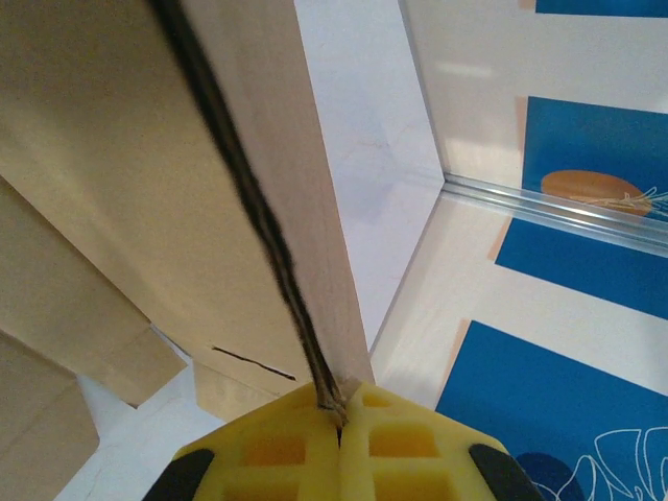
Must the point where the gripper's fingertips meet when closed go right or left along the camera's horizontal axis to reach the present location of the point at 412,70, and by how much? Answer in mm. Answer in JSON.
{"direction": "right", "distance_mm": 95}

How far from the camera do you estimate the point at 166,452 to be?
33.8 cm

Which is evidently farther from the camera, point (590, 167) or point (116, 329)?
point (590, 167)

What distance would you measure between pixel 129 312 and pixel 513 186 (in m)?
0.684

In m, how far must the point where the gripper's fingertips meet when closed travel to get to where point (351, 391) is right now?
0.013

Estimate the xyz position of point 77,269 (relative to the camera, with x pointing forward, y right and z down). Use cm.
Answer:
(21.5, -13.5, 1.1)

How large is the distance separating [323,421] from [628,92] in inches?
21.18

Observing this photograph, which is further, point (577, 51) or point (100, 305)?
point (577, 51)

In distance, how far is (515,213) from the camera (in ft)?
2.495

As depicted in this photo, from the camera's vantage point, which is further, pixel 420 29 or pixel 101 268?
pixel 420 29

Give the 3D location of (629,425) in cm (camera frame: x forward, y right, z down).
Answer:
(60.2, 43.7, 26.0)

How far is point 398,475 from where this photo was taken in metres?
0.058

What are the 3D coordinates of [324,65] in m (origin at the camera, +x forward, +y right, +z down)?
(0.356, -0.009, -0.161)

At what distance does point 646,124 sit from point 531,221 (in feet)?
0.938

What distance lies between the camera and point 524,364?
26.63 inches

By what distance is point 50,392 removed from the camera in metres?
0.223

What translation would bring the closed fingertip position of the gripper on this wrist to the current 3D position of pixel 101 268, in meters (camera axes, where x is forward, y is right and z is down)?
(0.122, -0.125, -0.025)

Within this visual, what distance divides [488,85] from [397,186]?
0.575 feet

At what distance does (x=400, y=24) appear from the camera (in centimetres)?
44.3

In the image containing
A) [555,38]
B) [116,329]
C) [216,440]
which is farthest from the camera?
[555,38]

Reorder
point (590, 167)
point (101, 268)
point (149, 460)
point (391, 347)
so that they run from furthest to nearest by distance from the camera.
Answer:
point (391, 347), point (590, 167), point (149, 460), point (101, 268)

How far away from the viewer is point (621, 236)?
67.8 centimetres

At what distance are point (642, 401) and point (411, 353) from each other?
0.350 metres

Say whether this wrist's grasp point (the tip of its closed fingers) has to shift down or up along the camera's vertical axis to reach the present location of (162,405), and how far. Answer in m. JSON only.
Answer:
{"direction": "down", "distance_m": 0.086}

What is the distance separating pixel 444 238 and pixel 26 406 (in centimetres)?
70.0

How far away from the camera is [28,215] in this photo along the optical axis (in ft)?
0.605

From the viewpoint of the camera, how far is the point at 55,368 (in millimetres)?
224
